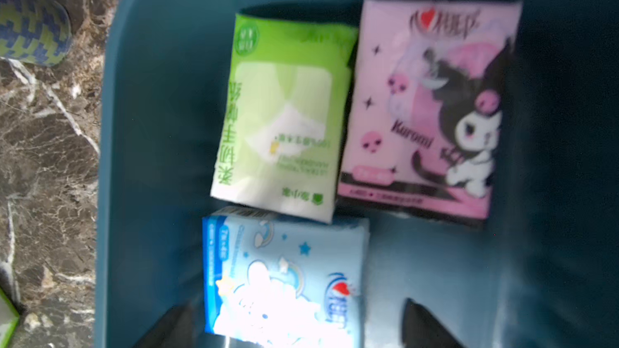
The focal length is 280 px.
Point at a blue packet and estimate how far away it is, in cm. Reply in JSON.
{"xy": [287, 257], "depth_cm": 11.5}
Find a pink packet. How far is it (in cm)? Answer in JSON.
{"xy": [424, 107], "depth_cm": 9.4}
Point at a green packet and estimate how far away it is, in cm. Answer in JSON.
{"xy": [283, 116], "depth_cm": 10.7}
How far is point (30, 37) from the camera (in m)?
0.162
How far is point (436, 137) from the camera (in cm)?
9.4
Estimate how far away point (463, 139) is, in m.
0.092
